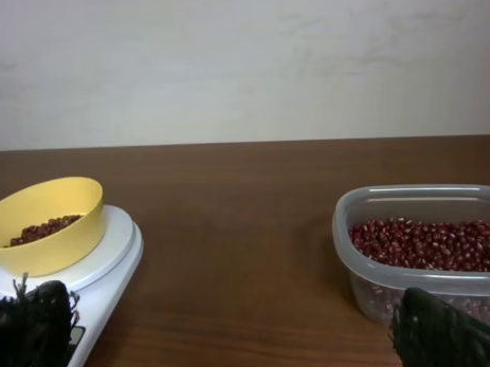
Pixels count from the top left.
Prompt: Is the bowl @ (62,197) beyond where the jaws end up after a 60 centimeters advance along their pointing direction?
Response: no

Prompt: Robot, is the scale @ (97,277) under 20 centimeters from your finger tips?
Response: no

Prompt: Identify whether the bowl @ (62,197) is left or right of the gripper in the image.
Response: left

